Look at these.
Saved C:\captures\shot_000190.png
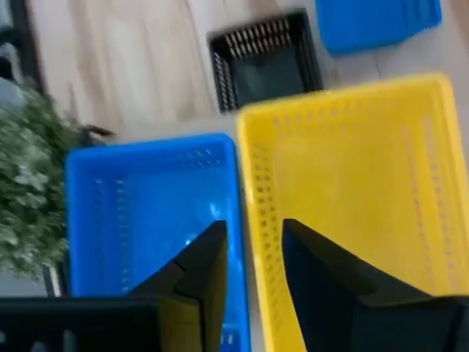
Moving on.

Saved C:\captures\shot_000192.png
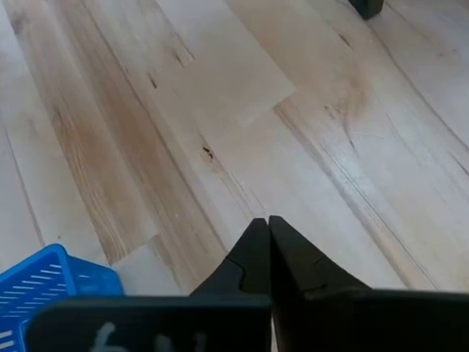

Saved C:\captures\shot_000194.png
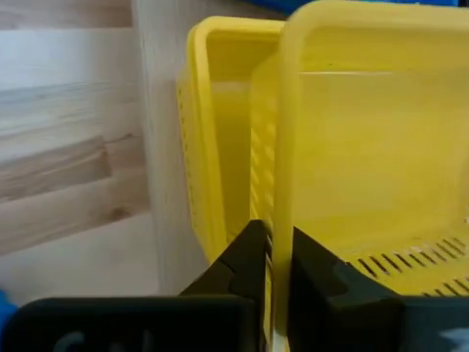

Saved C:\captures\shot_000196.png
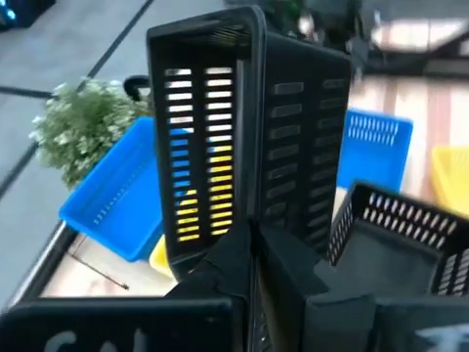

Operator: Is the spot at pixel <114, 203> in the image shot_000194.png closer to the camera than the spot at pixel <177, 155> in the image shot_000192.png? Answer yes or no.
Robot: No
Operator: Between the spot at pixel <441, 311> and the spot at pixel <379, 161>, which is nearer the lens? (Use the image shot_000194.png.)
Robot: spot at pixel <441, 311>
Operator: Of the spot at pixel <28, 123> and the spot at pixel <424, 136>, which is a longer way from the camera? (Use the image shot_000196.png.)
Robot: spot at pixel <28, 123>
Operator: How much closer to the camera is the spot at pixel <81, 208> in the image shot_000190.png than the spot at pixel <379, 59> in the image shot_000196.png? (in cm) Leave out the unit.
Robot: 43
